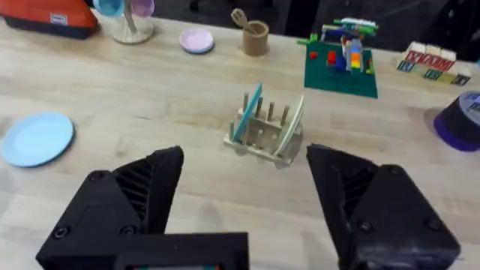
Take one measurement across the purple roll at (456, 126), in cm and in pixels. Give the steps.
Physical size ≈ 9.6 cm
Opposite edges: (456, 98), (456, 148)
Size in pixels = 148 − 98 = 50 px
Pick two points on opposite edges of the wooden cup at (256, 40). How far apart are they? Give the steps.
Physical size ≈ 7.9 cm
Opposite edges: (256, 20), (256, 55)
Size in pixels = 55 − 20 = 35 px
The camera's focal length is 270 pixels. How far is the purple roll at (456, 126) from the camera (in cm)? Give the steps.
Distance from the camera = focal length × physical size ÷ size in pixels = 270 × 9.6 ÷ 50 = 51.8 cm
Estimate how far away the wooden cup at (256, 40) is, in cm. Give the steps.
Distance from the camera = focal length × physical size ÷ size in pixels = 270 × 7.9 ÷ 35 = 60.9 cm
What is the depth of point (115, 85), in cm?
57.6
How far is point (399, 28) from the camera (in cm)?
210.7
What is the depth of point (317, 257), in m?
0.410
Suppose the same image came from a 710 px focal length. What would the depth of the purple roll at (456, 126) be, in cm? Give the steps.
Distance from the camera = focal length × physical size ÷ size in pixels = 710 × 9.6 ÷ 50 = 136.3 cm
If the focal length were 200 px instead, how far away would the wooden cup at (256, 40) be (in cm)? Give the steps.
Distance from the camera = focal length × physical size ÷ size in pixels = 200 × 7.9 ÷ 35 = 45.1 cm
